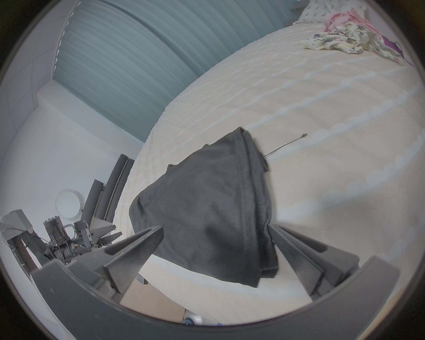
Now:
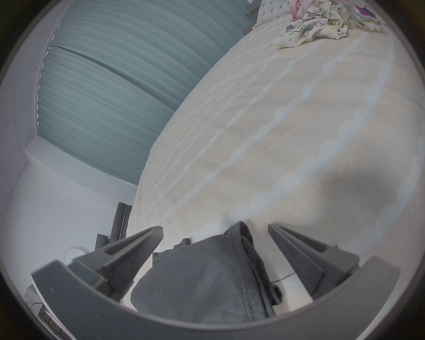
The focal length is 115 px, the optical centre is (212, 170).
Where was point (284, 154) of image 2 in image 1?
[283, 99]
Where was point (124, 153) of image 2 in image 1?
[138, 108]
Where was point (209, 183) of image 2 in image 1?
[232, 114]
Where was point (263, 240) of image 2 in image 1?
[264, 134]
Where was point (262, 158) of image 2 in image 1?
[270, 101]
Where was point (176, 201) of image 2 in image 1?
[198, 130]
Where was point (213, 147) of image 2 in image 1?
[237, 97]
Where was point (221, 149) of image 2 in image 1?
[244, 98]
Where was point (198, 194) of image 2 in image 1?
[221, 121]
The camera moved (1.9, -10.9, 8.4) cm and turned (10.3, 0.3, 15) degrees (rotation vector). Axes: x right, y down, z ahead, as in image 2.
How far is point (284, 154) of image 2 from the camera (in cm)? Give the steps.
In image 1: (283, 99)
Lens distortion: too large to triangulate
Depth by eye ≈ 10.8 cm
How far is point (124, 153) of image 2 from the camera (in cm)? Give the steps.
In image 1: (138, 108)
Lens distortion: too large to triangulate
Depth by eye ≈ 157.5 cm
